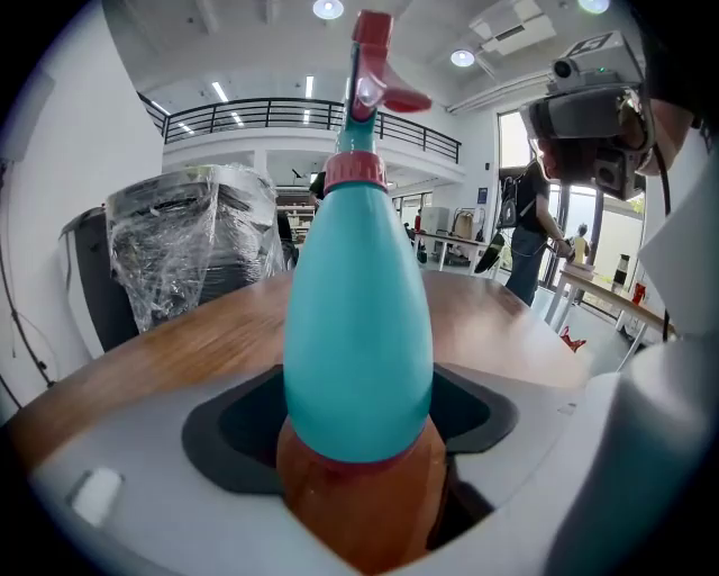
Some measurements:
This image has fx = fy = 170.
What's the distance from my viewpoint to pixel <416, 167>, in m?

3.361m.

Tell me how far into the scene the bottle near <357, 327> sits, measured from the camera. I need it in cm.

6.0cm.

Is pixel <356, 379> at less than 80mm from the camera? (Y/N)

Y.

